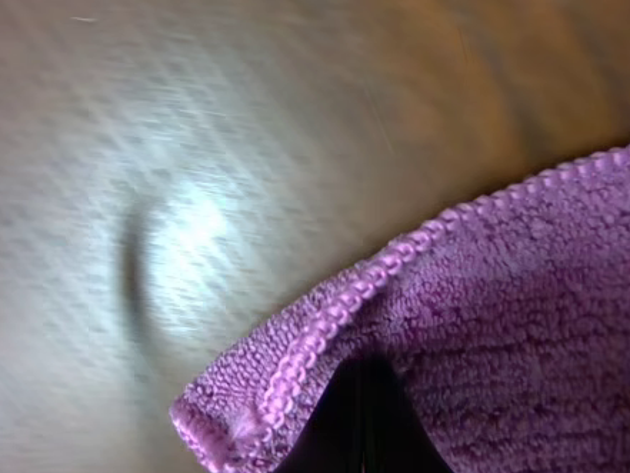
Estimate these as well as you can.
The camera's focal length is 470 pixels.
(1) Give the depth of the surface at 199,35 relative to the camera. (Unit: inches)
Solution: 3.4
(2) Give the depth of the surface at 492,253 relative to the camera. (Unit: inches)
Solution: 3.3
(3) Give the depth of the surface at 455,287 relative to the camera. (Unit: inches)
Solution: 3.4
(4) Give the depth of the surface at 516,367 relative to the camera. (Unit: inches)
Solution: 3.5
